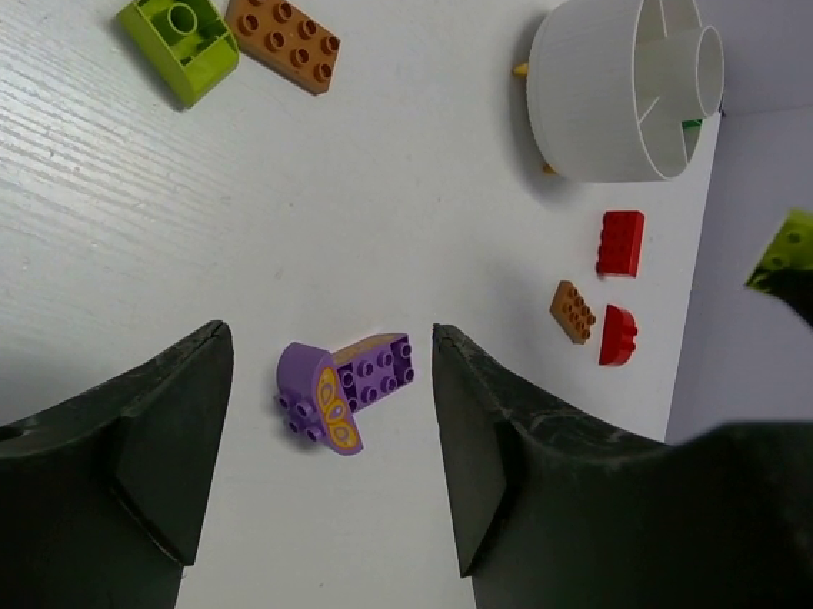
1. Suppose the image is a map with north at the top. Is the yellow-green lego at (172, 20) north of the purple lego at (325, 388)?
Yes
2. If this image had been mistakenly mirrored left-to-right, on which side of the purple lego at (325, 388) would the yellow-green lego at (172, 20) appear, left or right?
Right
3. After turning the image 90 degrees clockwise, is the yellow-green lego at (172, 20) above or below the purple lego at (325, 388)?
Above
